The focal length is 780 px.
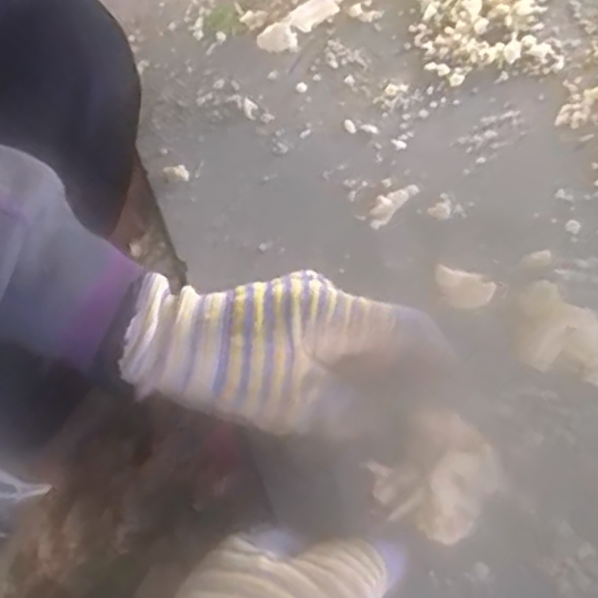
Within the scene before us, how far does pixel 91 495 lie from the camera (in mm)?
626

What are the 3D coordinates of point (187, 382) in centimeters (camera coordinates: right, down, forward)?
(-4.6, 3.3, 31.3)

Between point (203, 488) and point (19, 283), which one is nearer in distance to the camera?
point (19, 283)

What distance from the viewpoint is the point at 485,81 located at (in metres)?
0.488

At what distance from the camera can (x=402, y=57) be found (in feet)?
1.643

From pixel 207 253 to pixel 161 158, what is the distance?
0.071 metres

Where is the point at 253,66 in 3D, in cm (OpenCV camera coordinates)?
(-3.1, -15.0, 48.8)

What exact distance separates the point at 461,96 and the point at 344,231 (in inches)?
5.04

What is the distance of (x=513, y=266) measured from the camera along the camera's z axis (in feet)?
1.363

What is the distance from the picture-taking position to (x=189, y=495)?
2.059 ft

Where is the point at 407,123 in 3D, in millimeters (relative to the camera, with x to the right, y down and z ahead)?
(63, -107, 471)

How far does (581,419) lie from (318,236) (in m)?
0.155

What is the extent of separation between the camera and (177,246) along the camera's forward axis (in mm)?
415

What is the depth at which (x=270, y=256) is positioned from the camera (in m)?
0.414

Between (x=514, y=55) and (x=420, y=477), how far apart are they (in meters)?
0.294

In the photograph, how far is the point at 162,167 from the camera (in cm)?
43.9

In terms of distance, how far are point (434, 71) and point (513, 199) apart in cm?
10.6

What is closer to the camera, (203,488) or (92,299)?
(92,299)

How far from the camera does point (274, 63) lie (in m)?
0.490

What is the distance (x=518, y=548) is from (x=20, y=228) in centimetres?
24.1
